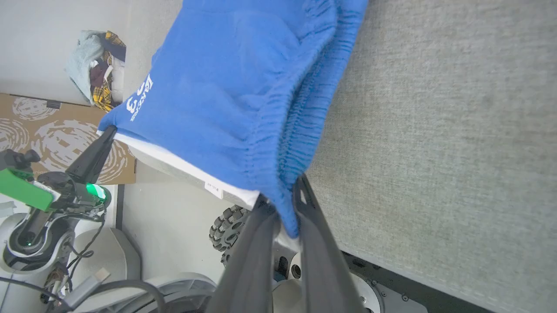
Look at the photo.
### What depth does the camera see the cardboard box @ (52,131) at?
It's 127.8 cm away.

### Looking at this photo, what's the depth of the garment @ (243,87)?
Roughly 16.0 cm from the viewpoint.

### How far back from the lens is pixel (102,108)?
It's 138.0 cm away.

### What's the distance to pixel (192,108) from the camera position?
I'd estimate 19.0 cm.

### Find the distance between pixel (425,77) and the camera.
I'd say 10.7 cm.

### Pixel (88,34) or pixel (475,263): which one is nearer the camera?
Pixel (475,263) is the nearer one.

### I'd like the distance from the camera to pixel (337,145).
14.3 cm from the camera.

